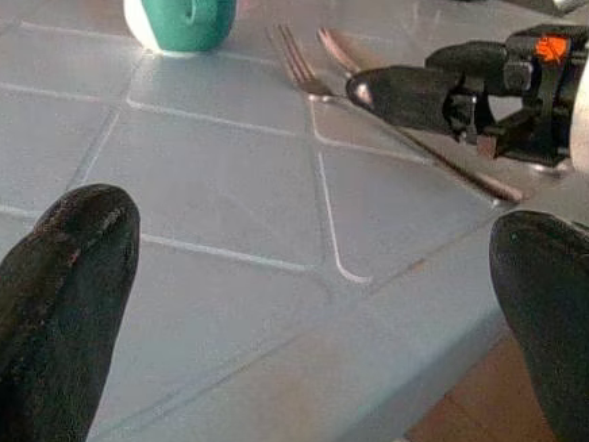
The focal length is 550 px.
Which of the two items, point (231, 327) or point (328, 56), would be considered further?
point (328, 56)

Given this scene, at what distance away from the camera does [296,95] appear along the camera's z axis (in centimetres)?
33.4

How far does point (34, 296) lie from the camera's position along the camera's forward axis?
0.211 feet

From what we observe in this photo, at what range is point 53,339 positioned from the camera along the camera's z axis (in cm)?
6.5

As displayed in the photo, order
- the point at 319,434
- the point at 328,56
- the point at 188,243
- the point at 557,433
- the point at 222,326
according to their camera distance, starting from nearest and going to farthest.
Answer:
the point at 557,433 < the point at 319,434 < the point at 222,326 < the point at 188,243 < the point at 328,56

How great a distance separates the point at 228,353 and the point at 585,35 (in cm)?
19.5

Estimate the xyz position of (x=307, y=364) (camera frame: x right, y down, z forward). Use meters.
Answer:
(0.004, 0.044, 0.171)

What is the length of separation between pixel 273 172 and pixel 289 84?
11.0cm

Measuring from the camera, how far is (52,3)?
429 mm

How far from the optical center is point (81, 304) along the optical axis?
72mm

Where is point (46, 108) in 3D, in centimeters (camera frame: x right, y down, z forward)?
(-13.1, -5.9, 27.8)

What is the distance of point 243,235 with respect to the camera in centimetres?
21.6

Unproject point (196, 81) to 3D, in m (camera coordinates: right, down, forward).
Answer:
(-0.061, -0.086, 0.331)

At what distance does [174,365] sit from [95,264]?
0.093 metres

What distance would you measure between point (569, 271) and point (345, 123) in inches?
9.34

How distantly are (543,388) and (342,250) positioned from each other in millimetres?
134

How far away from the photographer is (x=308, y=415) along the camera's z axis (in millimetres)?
156

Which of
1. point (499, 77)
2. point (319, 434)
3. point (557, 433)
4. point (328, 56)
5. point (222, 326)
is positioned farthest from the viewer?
point (328, 56)

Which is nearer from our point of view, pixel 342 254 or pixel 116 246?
pixel 116 246

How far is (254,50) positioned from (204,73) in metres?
0.064

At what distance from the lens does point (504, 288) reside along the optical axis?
0.099 m

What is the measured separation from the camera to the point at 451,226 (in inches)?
9.51

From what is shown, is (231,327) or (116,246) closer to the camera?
(116,246)
